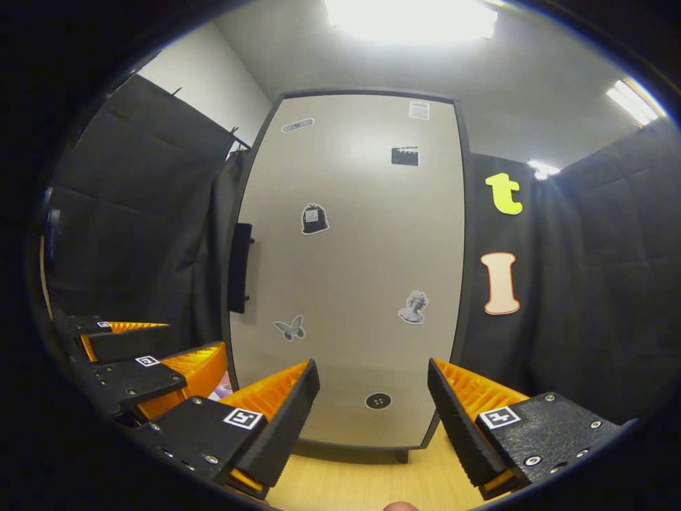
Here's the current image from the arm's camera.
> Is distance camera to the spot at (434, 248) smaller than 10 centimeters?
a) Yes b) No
b
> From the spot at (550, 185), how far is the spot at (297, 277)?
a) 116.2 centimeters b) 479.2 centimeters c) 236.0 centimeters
a
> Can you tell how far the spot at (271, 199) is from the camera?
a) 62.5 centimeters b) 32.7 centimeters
b
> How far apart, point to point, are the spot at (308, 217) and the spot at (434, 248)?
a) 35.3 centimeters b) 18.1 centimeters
b
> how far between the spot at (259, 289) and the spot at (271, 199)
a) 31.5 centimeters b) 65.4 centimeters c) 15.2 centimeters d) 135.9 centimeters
c
